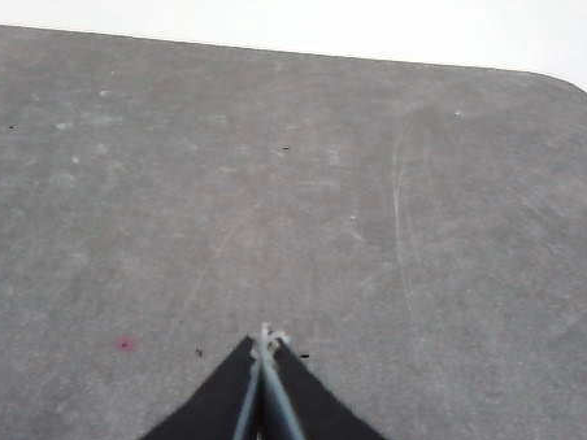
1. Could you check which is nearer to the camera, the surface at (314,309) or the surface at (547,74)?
surface at (314,309)
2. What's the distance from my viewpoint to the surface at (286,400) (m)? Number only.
0.097
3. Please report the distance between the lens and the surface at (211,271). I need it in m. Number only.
0.342
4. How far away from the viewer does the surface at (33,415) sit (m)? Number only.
0.243
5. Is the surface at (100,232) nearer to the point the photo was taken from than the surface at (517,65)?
yes
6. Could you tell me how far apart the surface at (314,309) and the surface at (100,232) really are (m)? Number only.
0.143
